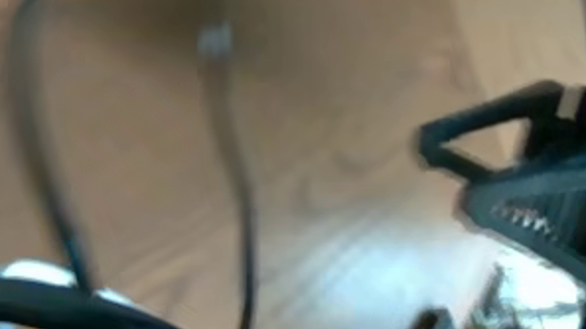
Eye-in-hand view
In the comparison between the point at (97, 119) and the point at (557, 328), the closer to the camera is the point at (97, 119).
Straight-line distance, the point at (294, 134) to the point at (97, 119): 19.2 centimetres.
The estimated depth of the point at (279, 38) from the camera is 55.4 centimetres.
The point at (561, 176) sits 22.9 centimetres from the camera.
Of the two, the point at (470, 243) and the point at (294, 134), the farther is the point at (470, 243).
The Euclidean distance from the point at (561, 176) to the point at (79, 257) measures 26.2 centimetres.
